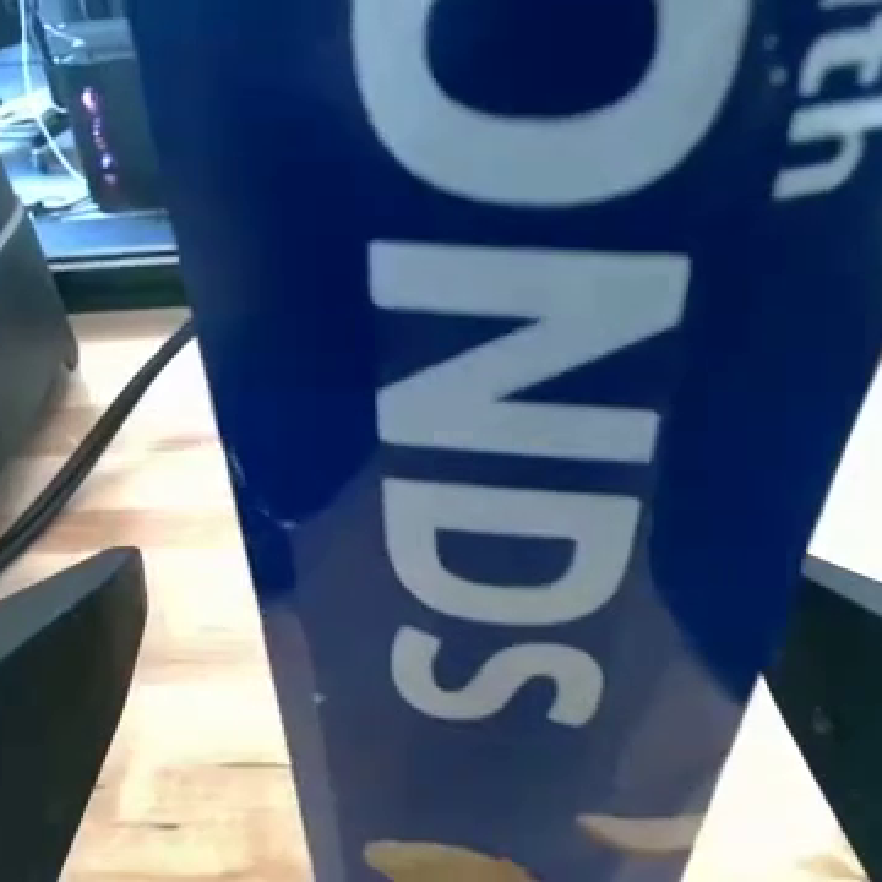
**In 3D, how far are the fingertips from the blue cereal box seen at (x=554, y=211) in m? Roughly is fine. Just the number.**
0.07

